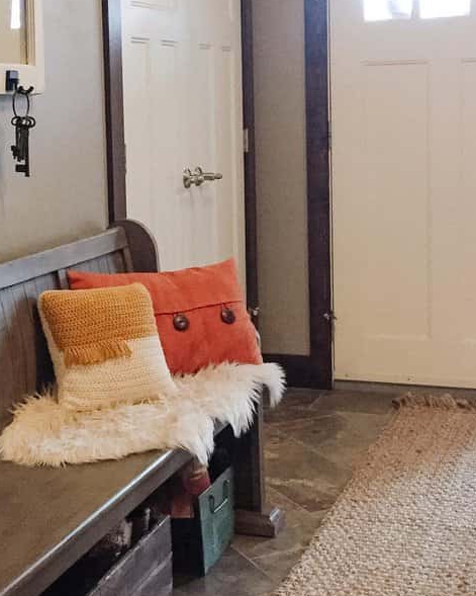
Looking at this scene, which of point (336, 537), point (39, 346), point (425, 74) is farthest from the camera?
point (425, 74)

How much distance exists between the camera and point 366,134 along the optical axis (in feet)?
14.4

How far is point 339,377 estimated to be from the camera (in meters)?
4.60

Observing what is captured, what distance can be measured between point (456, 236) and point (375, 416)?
0.80 metres

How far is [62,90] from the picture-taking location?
9.43 feet

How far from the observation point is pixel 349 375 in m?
4.58

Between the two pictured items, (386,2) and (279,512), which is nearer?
(279,512)

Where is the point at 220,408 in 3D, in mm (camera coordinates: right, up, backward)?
(-42, -261, -2579)

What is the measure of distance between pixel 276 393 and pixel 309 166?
1.83 metres

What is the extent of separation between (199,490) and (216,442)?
311 mm

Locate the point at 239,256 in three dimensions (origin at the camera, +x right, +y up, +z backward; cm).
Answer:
(0, 17, -440)

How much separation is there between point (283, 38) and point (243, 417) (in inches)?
87.8

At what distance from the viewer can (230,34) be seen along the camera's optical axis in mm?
4193

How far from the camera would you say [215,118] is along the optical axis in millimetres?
4051

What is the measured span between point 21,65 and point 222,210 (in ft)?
5.44

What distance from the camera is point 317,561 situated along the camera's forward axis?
9.46ft

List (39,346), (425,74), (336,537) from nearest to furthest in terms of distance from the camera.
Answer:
(39,346), (336,537), (425,74)

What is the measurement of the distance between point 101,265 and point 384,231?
1789 mm

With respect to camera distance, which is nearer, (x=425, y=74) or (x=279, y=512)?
(x=279, y=512)

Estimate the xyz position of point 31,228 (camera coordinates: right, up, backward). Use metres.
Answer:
(-0.54, 0.18, -2.76)

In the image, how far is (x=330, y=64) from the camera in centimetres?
437

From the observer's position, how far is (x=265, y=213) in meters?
4.58

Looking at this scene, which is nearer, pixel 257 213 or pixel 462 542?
pixel 462 542
